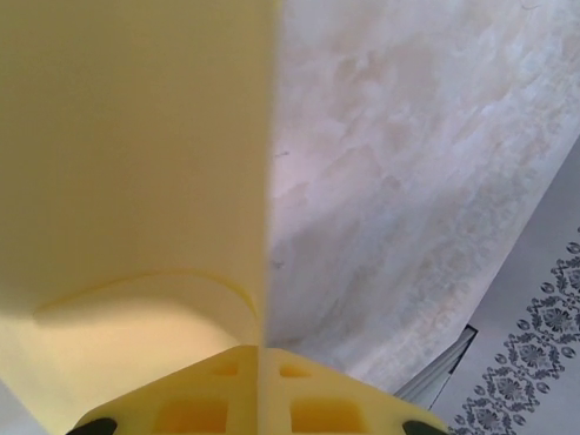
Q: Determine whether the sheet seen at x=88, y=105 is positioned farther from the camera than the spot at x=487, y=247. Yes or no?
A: no
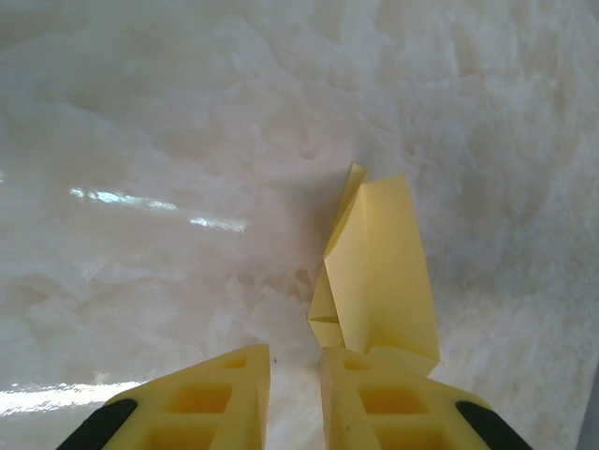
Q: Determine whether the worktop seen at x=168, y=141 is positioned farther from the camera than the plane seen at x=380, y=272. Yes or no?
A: no
